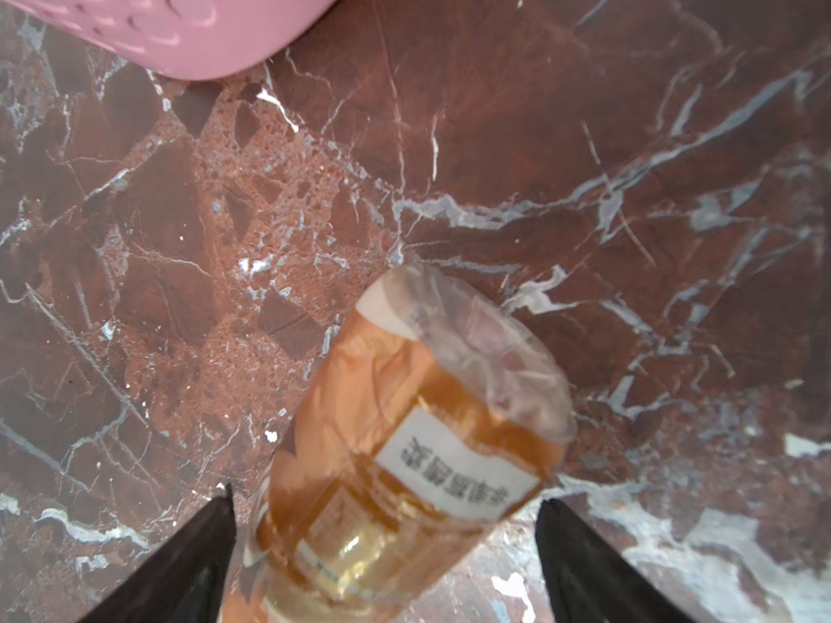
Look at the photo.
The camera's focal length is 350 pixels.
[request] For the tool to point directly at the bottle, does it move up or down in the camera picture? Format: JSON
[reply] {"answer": "up"}
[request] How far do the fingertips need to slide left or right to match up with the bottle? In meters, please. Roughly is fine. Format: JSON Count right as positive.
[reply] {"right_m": 0.01}
